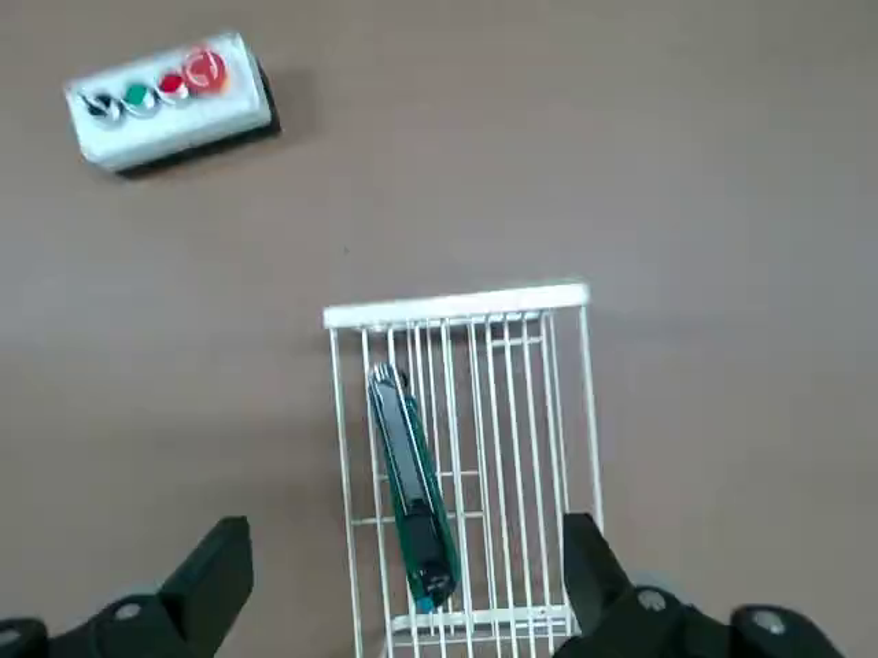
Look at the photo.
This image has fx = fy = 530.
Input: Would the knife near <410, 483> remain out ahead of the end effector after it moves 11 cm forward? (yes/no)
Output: yes
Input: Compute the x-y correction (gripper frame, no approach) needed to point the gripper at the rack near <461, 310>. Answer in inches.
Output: right 0.8 in / up 1.8 in
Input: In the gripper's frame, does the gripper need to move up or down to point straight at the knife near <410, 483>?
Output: down
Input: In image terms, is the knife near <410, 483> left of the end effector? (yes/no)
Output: yes
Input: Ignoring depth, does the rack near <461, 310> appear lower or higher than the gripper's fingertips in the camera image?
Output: higher
